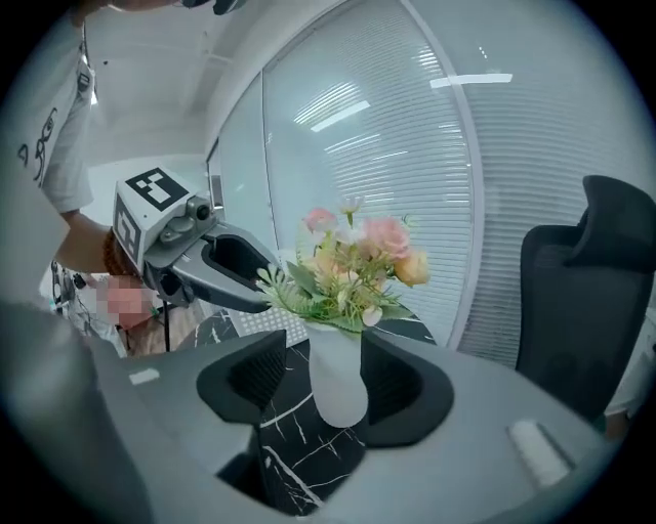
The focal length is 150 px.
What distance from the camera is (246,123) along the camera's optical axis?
3.386ft

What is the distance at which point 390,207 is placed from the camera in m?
0.562

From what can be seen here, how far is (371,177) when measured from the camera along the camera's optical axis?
1.888ft

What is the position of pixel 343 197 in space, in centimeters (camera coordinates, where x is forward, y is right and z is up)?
(68.5, 7.7, 28.3)

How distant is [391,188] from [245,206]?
1300 millimetres

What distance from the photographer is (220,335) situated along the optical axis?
46.8 centimetres

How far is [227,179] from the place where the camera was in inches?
59.67

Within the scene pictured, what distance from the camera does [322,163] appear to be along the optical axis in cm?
70.4

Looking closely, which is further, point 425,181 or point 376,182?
point 376,182

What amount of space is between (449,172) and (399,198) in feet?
0.648

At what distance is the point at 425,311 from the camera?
0.565 metres

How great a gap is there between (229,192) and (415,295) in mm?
1993

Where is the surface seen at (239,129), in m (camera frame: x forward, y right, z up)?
(1.132, -0.859, 1.262)

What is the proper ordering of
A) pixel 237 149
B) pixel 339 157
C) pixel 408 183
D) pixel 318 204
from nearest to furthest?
pixel 408 183
pixel 339 157
pixel 318 204
pixel 237 149

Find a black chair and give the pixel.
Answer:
[600,297]

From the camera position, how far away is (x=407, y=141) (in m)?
0.441

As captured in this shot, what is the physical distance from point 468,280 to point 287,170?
3.503ft

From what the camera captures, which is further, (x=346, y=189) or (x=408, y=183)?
(x=346, y=189)
